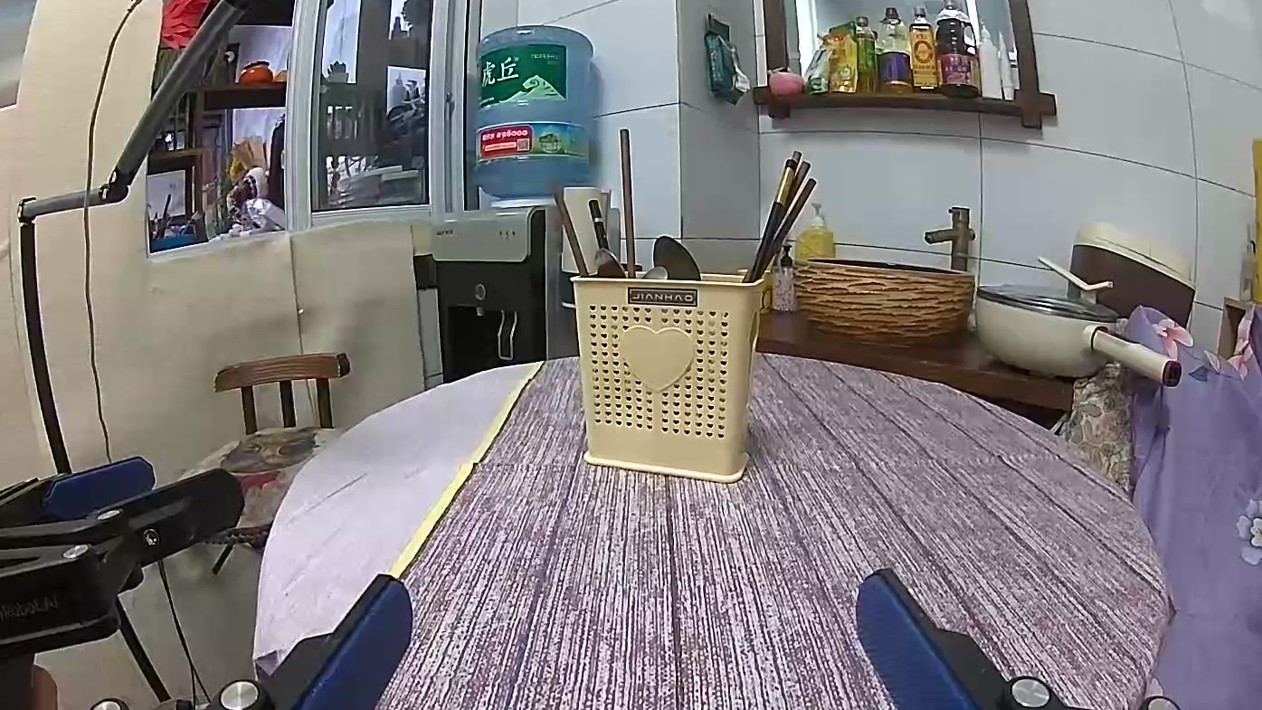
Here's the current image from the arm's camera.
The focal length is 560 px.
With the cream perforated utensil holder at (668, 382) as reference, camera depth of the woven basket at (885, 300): farther.
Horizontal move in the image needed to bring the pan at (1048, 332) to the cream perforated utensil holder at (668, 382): left.
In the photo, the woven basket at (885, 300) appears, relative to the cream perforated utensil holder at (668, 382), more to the right.
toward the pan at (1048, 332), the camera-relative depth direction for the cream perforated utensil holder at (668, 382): farther
